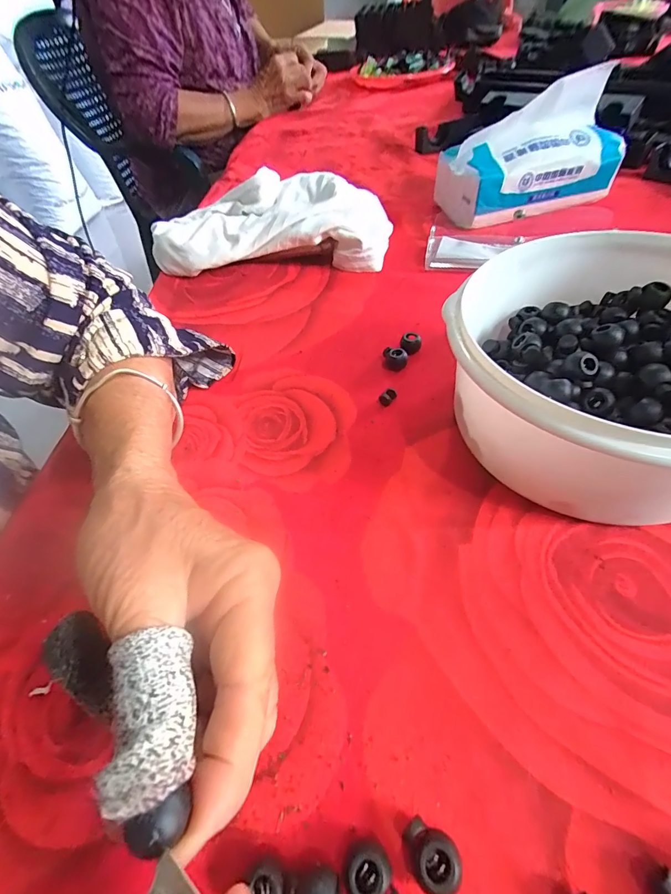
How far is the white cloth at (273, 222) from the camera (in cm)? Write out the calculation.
Endpoints: (152, 228), (390, 221)
True size ~ 24.4 cm
Apparent size = sqrt((390 - 152)**2 + (228 - 221)**2) = 238 px
Focal length ~ 390 px
Distance = focal length * true size / apparent size = 390 * 24.4 / 238 = 40.0 cm
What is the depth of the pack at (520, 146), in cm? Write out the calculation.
Endpoints: (433, 193), (625, 145)
True size ~ 20.0 cm
Apparent size = sqrt((625 - 433)**2 + (193 - 145)**2) = 198 px
Distance = focal length * true size / apparent size = 390 * 20.0 / 198 = 39.4 cm
